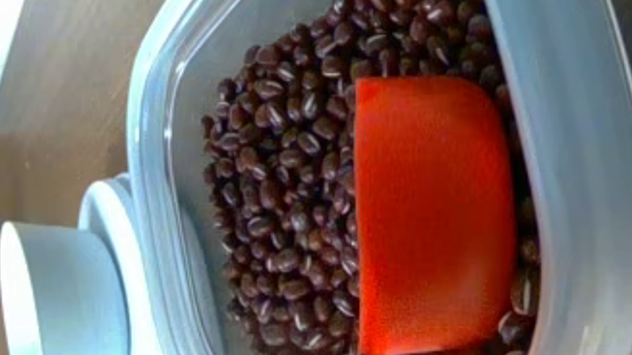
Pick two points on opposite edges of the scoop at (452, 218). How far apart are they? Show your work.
Real span ≈ 2.6 cm
Edges: (358, 221), (512, 217)
Span in pixels = sqrt((512 - 358)^2 + (221 - 217)^2) = 154 px
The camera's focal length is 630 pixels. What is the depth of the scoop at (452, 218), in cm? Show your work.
Distance = focal length * real span / span in pixels = 630 * 2.6 / 154 = 10.6 cm
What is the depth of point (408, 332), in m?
0.103
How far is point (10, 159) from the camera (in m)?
0.881
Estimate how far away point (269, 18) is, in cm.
16.2
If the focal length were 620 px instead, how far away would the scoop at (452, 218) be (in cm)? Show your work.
Distance = focal length * real span / span in pixels = 620 * 2.6 / 154 = 10.5 cm
